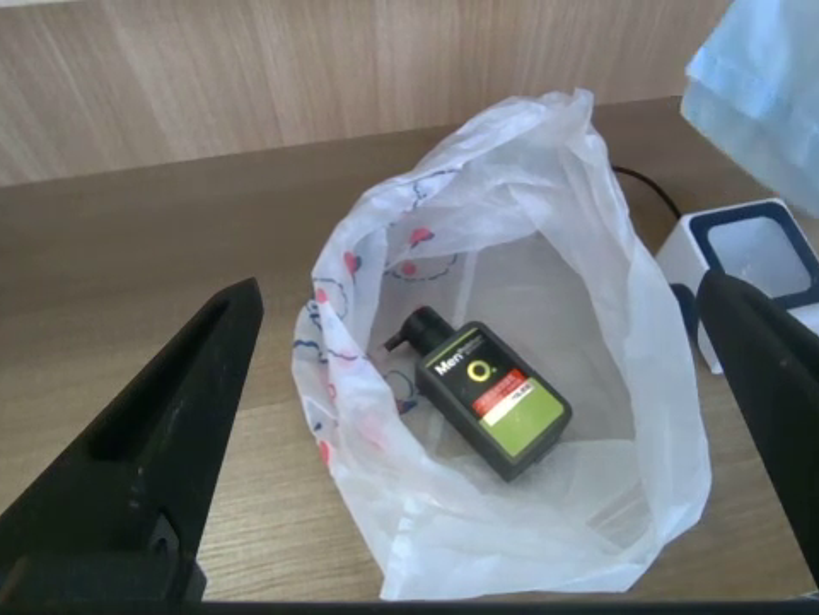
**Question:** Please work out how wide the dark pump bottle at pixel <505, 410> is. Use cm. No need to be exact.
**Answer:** 6 centimeters

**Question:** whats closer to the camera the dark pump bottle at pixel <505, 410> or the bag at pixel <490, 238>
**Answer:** the dark pump bottle

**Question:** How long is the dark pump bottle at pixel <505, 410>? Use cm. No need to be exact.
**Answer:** 13 centimeters

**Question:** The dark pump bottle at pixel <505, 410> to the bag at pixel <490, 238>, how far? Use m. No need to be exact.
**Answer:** 0.16 meters

